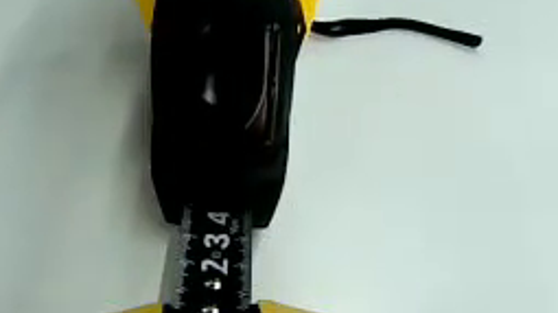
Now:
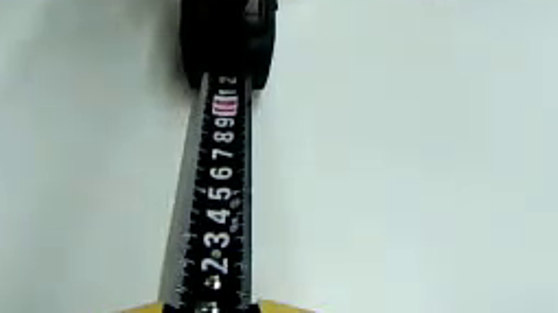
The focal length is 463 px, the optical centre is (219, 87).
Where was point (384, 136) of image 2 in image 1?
[427, 282]
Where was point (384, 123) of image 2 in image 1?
[427, 261]
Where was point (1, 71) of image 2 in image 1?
out of view
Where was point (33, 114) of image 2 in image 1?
out of view
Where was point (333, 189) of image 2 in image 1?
out of view
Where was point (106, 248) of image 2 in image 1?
out of view
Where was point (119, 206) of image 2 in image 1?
out of view
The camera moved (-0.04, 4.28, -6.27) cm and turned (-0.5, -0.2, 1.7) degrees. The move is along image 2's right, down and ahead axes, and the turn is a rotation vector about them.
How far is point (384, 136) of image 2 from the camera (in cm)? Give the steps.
Match in image 1: (427, 282)
Lens distortion: too large to triangulate
Depth by eye: about 20.5 cm
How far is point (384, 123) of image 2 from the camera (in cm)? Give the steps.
Match in image 1: (427, 261)
Lens distortion: too large to triangulate
Depth by eye: about 21.2 cm
